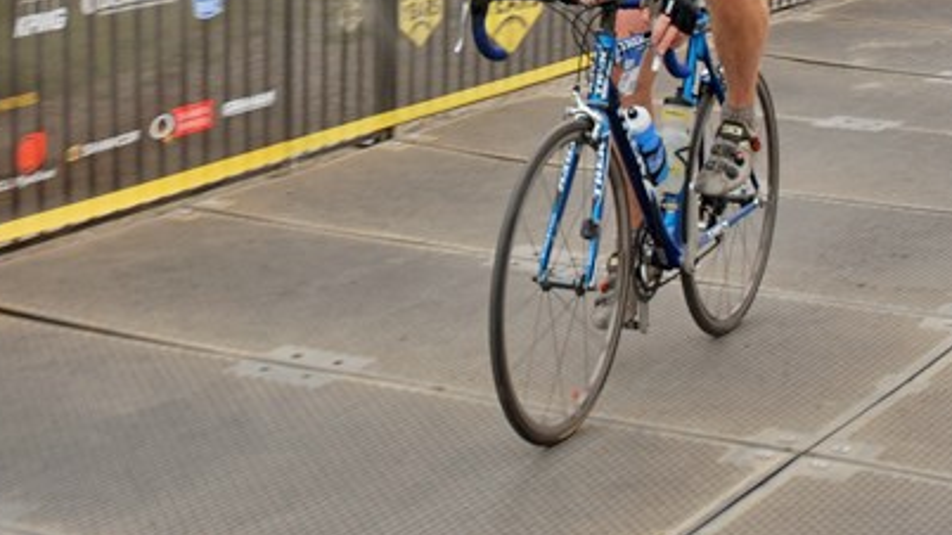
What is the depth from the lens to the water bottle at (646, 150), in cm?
558.2
